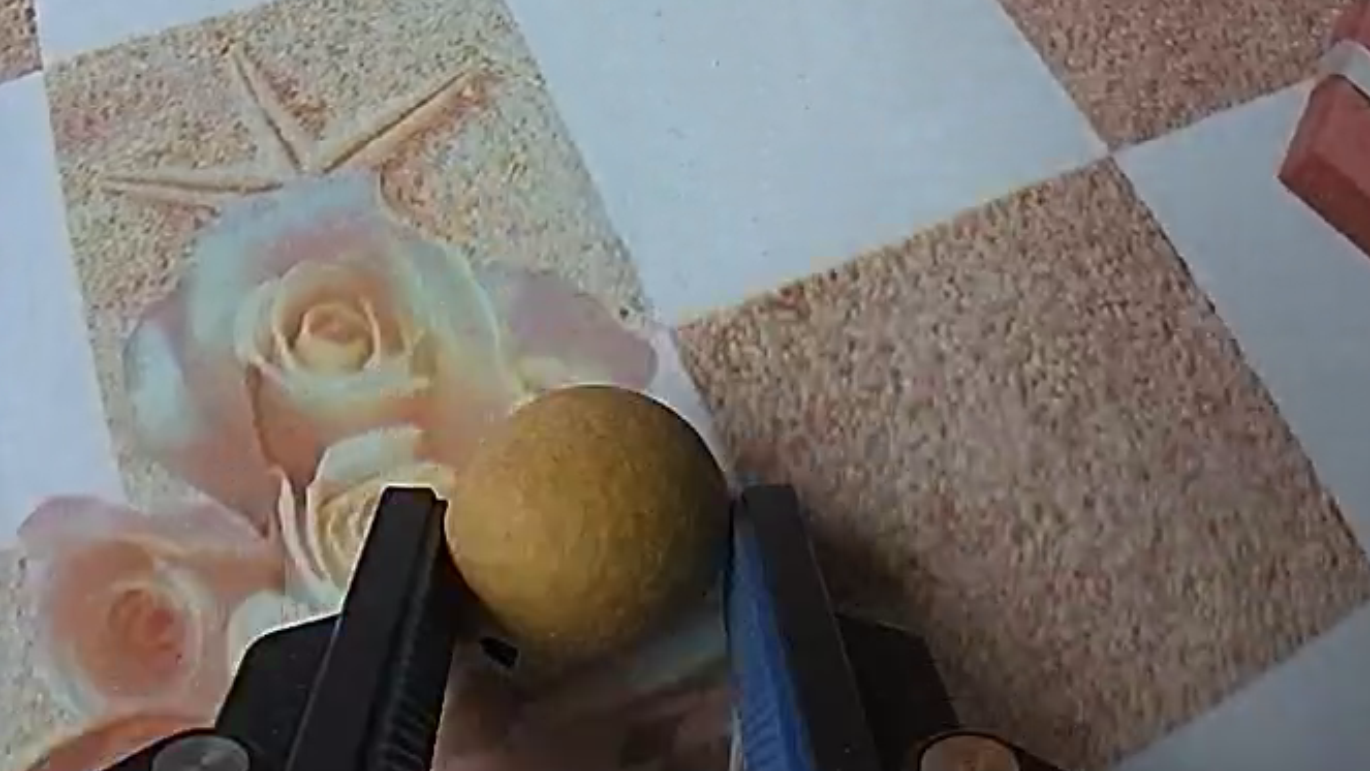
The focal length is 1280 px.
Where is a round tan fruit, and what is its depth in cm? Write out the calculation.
Location: (583, 523)
Edge pixels: (475, 595), (700, 438)
Size in the image = √((700 − 475)² + (595 − 438)²) = 274 px
Physical size ≈ 2.5 cm
Distance from the camera = focal length × physical size ÷ size in the image = 1280 × 2.5 ÷ 274 = 11.7 cm
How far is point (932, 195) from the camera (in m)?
0.15
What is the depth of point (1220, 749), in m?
0.12
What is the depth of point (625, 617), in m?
0.11
